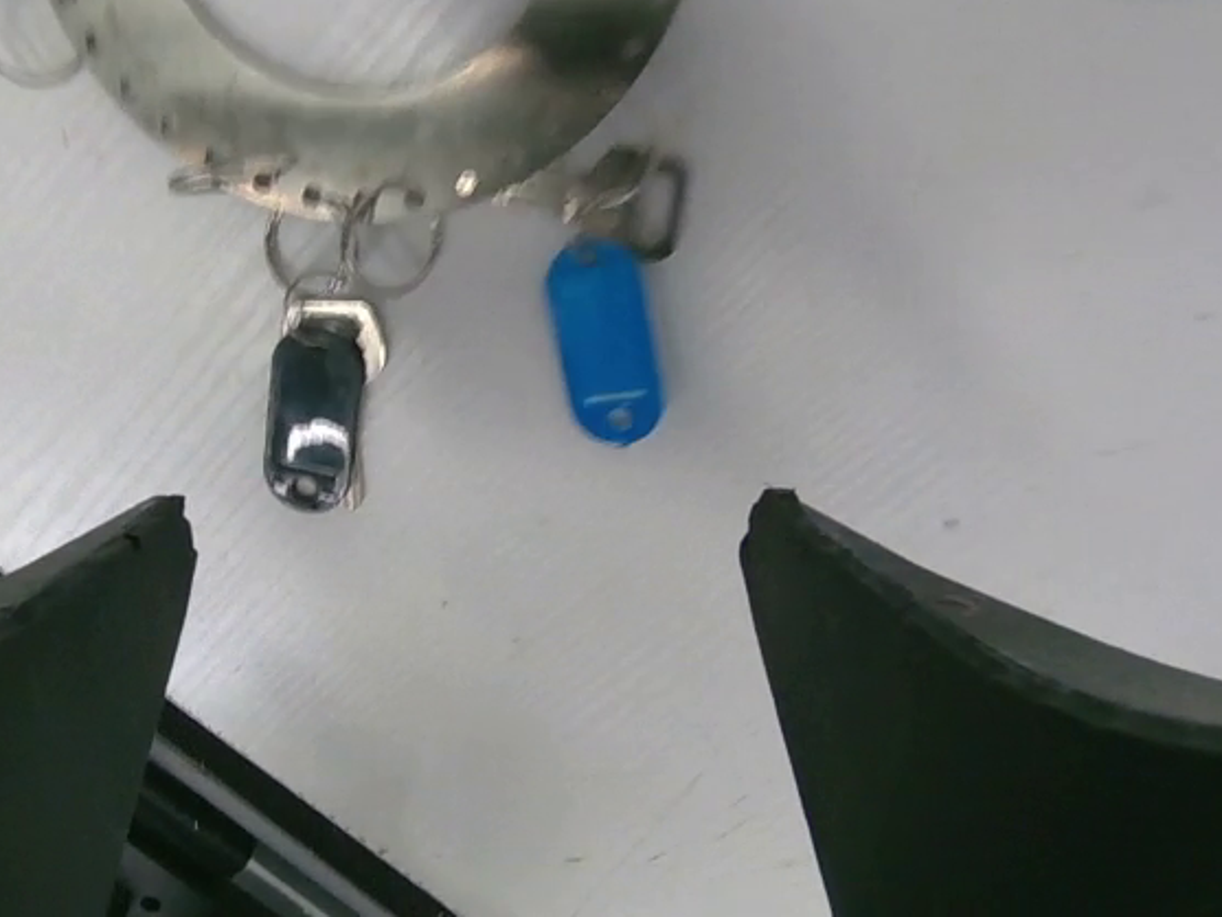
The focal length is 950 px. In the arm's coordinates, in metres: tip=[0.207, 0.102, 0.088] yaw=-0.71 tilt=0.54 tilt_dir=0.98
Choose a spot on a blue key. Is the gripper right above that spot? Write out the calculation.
Blue key: pixel (593, 286)
Where the gripper would land: (495, 357)
Error right in the image ≈ 0.023 m
Error up in the image ≈ 0.020 m
Image right, in the arm's axes = (cos(yaw), sin(yaw)) = (cos(-0.71), sin(-0.71)) = (0.758, -0.652)
Image up, in the arm's axes = (-sin(yaw), cos(yaw)) = (0.652, 0.758)
Move = error right × image right + error up × image up = 0.023 × (0.758, -0.652) + 0.020 × (0.652, 0.758) = (0.030, 0.000) m
Goal = tip + move = (0.207, 0.102) + (0.030, 0.000) = (0.237, 0.102) m
Distance to move = √(0.030² + 0.000²) = 0.030 m
Lined up (within 0.02 m)? 0.030 ≥ 0.02, so no
